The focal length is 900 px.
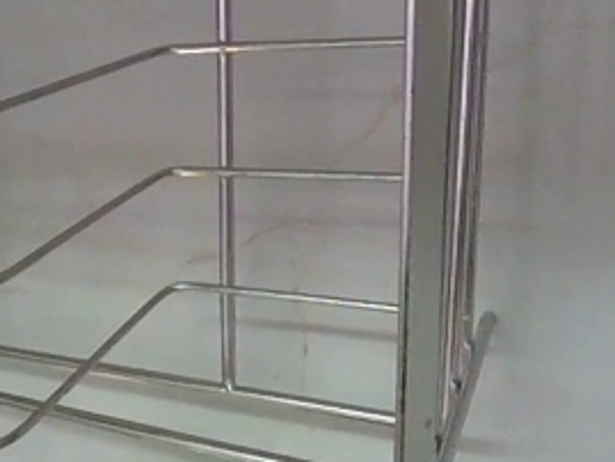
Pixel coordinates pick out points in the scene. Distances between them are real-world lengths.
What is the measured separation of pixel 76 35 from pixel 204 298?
0.087 m

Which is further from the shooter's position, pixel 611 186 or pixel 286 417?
pixel 286 417

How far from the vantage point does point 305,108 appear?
24.0 cm

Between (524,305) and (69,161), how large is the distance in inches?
5.72

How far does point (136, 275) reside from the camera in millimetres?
275

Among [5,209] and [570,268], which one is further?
[5,209]

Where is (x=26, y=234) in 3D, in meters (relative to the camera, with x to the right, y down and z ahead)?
(-0.091, 0.001, 0.294)

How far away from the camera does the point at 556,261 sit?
216 millimetres

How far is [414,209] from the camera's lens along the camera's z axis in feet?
0.375

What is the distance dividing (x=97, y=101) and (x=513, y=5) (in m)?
0.127

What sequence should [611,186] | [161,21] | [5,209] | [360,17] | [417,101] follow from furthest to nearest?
[5,209] > [161,21] > [360,17] > [611,186] > [417,101]

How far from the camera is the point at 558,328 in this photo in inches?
8.58

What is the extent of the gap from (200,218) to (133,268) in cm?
3.0

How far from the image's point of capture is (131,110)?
0.874ft

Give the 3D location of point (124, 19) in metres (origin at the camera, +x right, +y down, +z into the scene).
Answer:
(-0.052, -0.060, 0.262)

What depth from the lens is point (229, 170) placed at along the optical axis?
253 mm

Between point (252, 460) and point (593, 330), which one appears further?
point (252, 460)

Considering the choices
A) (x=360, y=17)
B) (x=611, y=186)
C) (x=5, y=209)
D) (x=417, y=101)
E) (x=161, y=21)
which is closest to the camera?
(x=417, y=101)

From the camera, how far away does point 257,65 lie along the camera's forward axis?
0.805 feet

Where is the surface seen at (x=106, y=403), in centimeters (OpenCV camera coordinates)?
(-6.5, 5.6, 28.9)

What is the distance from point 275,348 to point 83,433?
8.3cm

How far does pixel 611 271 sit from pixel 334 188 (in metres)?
0.074

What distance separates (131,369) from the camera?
282 millimetres
